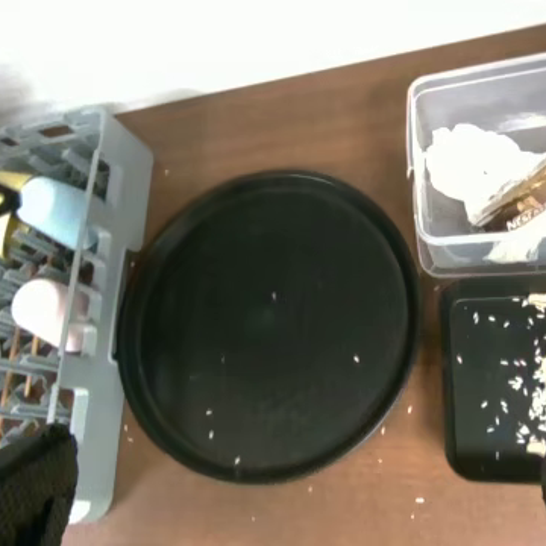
I need to know whether the shallow black tray near (487,455) is less than 20 cm from the hand's fingertips.
A) No B) Yes
A) No
